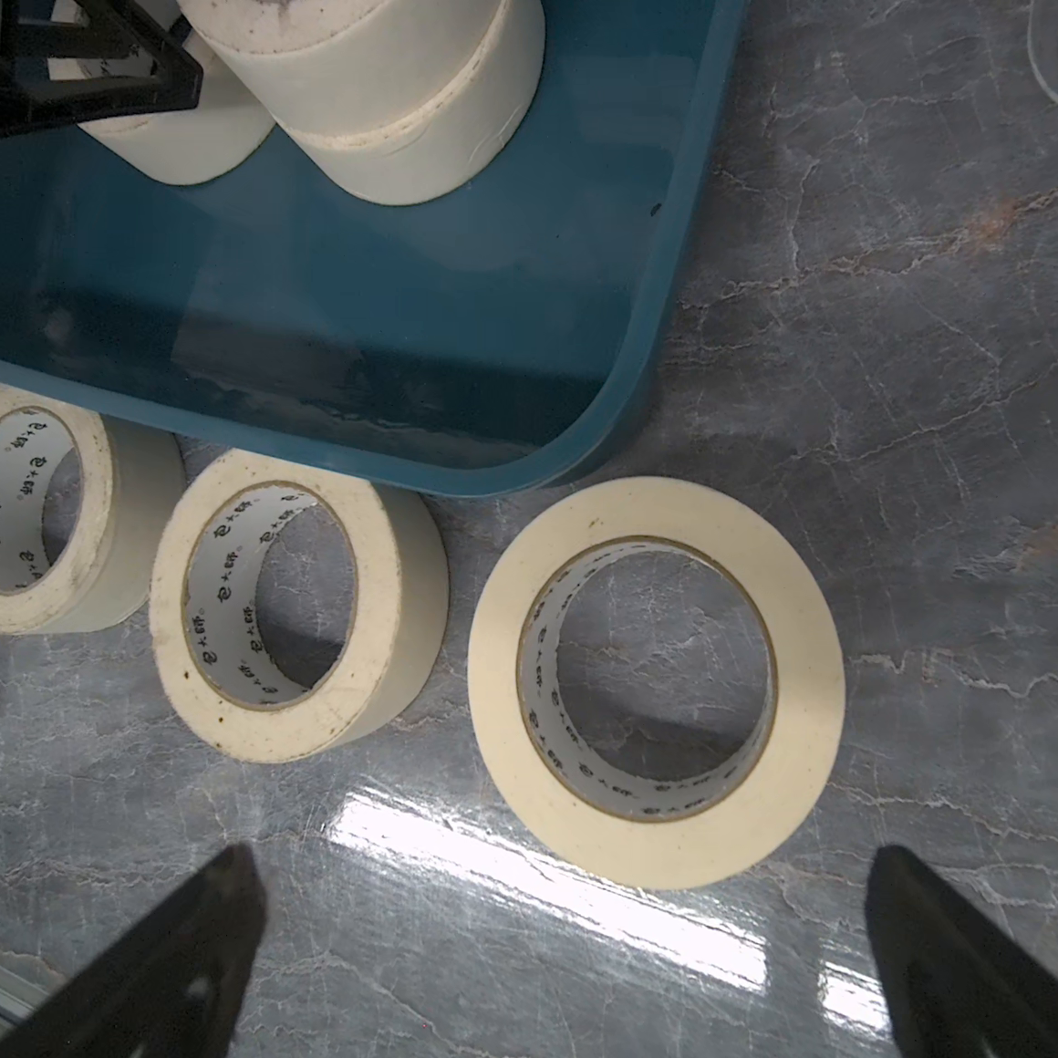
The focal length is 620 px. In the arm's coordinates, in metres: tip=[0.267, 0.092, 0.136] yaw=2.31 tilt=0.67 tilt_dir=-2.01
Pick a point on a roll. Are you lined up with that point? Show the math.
Roll: at (675, 834)
Going straight down, the gripper lands at: (666, 741)
Error right in the picture ≈ 0.007 m
Error up in the picture ≈ -0.020 m
Picture right, in the arm's axes = (cos(yaw), sin(yaw)) = (cos(2.31), sin(2.31)) = (-0.674, 0.739)
Picture up, in the arm's axes = (-sin(yaw), cos(yaw)) = (-0.739, -0.674)
Move = error right * picture right + error up * picture up = 0.007 * (-0.674, 0.739) + (-0.020) * (-0.739, -0.674) = (0.010, 0.019) m
Target = tip + move = (0.267, 0.092) + (0.010, 0.019) = (0.277, 0.111) m
Distance to move = sqrt(0.010^2 + 0.019^2) = 0.021 m
Lined up (within 0.02 m)? 0.021 >= 0.02, so no
